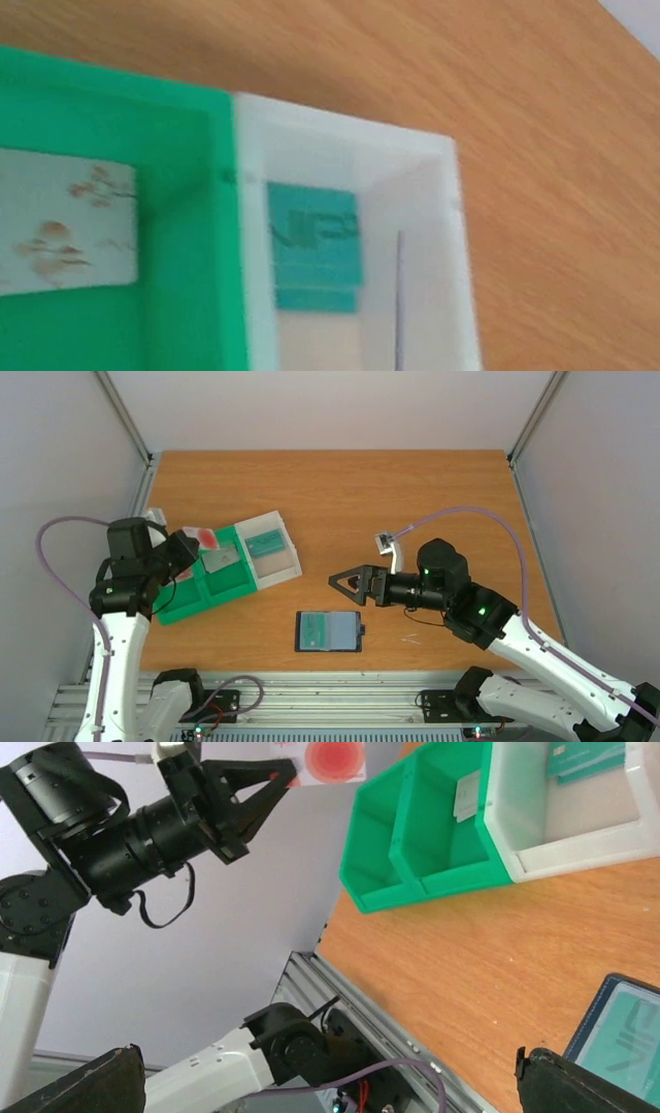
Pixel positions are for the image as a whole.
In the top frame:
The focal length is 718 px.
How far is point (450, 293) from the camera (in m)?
0.342
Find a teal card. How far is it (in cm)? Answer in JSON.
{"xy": [313, 243], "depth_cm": 37.2}
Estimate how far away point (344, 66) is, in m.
0.427
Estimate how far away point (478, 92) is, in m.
0.501
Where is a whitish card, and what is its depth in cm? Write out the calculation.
Pixel: (15, 220)
Opposite edges: (15, 150), (15, 295)
Span in the image = 295 - 150 = 145 px
Real span ~ 5.9 cm
Distance = focal length * real span / span in the image = 718 * 5.9 / 145 = 29.2 cm
